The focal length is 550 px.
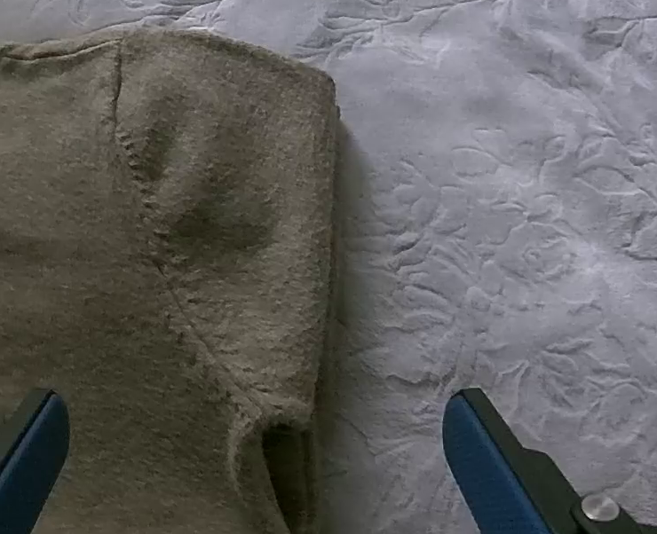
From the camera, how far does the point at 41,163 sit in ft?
0.696

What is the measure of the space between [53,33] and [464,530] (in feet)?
1.024

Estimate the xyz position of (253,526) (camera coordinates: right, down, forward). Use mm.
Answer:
(-26, 100, 191)

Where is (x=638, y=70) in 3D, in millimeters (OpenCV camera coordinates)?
(181, -108, 260)

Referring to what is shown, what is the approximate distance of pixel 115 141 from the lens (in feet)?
0.706

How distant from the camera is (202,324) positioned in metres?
0.206

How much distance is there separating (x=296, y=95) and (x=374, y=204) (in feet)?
0.195

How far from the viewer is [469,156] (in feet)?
0.824

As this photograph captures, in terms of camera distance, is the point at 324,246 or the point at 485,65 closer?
the point at 324,246

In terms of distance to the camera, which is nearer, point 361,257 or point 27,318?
point 27,318

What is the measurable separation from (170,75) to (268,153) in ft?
0.189

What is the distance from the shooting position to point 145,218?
212mm

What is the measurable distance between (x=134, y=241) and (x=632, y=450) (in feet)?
0.810

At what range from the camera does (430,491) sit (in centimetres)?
22.0

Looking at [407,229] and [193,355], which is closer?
[193,355]

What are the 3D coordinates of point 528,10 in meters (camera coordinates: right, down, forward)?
(0.116, -0.140, 0.266)

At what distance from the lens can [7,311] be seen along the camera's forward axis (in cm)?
19.9

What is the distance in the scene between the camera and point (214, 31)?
0.822 feet

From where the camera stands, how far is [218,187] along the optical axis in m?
0.213

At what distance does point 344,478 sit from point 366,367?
0.049 meters
